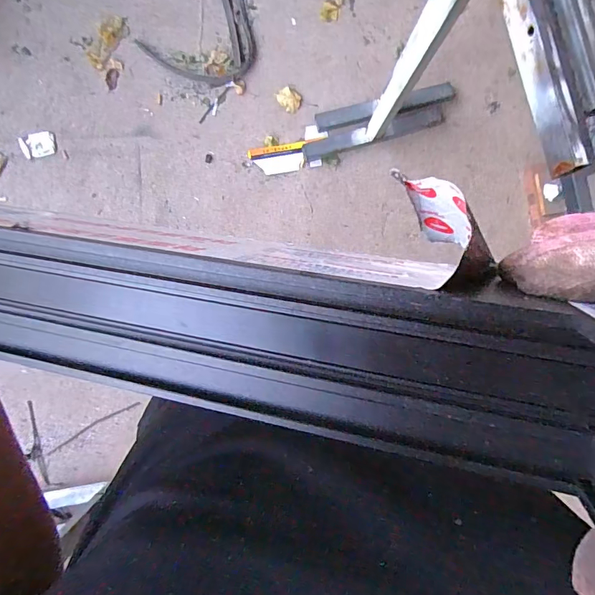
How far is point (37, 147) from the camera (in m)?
1.45
